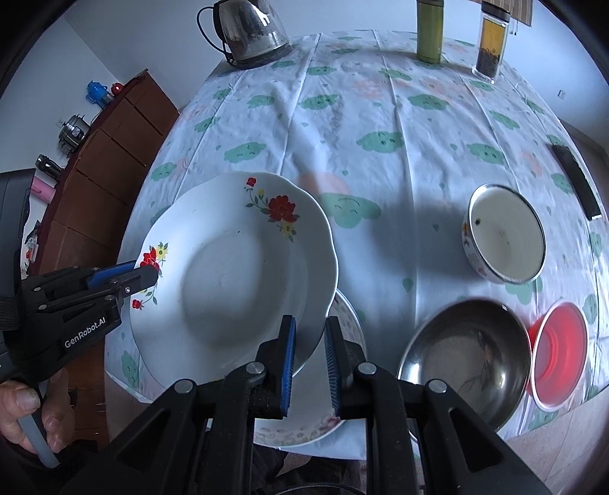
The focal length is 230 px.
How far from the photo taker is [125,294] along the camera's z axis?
13.1cm

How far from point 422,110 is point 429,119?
0.024 m

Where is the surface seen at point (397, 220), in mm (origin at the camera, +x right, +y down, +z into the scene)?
(99, -45, 238)

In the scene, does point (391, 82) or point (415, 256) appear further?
point (391, 82)

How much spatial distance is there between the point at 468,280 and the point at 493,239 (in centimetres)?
6.6

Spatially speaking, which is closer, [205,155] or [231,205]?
[231,205]

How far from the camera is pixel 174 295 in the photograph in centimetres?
17.1

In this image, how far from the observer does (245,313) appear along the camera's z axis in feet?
0.503

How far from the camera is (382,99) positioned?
304mm

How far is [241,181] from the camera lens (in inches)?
6.71

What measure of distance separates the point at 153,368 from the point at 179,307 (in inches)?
2.16

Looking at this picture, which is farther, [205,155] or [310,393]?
[205,155]

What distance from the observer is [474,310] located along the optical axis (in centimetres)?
14.8

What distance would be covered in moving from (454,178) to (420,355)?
0.711 ft

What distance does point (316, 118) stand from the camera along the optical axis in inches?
12.44

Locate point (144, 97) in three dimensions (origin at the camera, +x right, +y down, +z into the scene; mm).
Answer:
(-1530, -1548, 1369)

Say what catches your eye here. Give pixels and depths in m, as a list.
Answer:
- flowered plate (236,274): 0.165 m
- patterned plate (335,423): 0.156 m

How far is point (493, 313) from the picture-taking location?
0.141 metres
